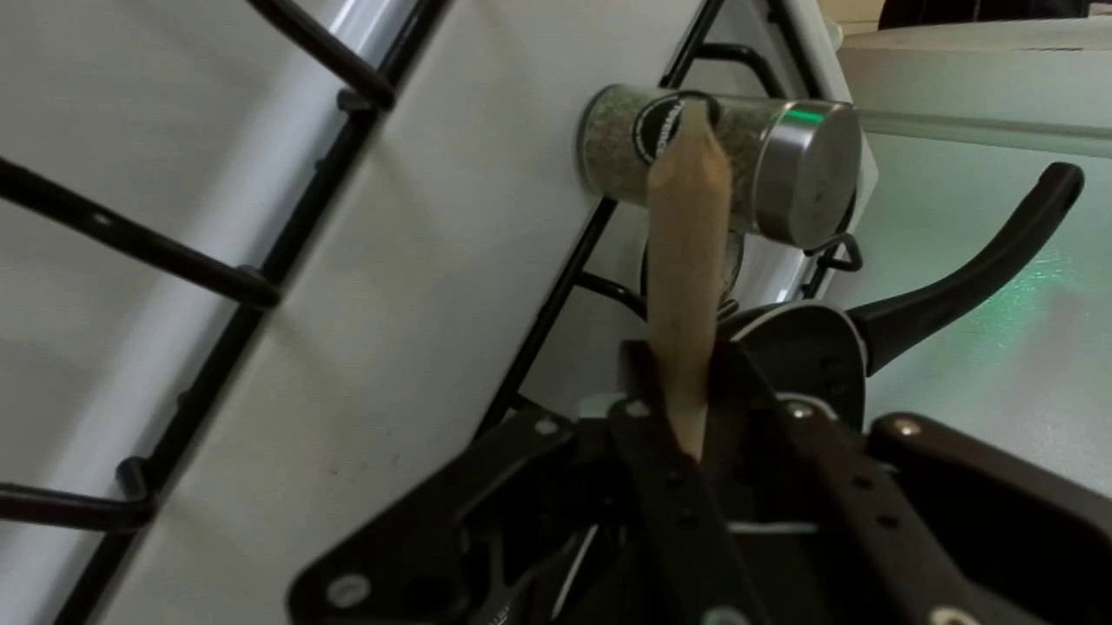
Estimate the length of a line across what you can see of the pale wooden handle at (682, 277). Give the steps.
Physical size ≈ 1.6 cm
Edge pixels: (648, 276), (720, 280)
Apparent size = √((720 - 648)² + (280 - 276)²) = 72 px
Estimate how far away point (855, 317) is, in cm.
34.1
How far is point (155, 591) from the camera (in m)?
0.178
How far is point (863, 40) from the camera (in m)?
0.606
